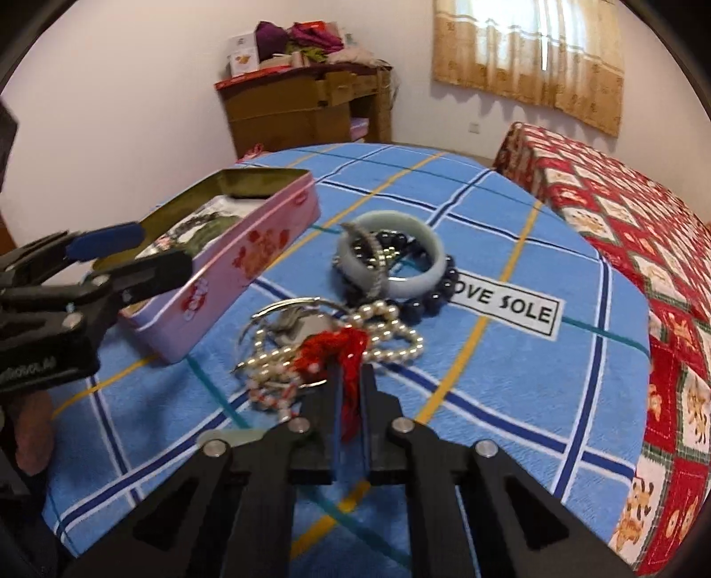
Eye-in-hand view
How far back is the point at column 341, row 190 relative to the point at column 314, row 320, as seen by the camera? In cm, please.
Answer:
12.6 cm.
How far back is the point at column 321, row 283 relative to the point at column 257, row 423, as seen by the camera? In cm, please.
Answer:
6.6 cm.
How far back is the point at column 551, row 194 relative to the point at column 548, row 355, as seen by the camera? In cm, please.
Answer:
22.6 cm.
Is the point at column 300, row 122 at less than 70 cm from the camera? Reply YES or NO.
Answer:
NO.
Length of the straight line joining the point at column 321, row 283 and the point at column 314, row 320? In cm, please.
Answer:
3.9 cm.
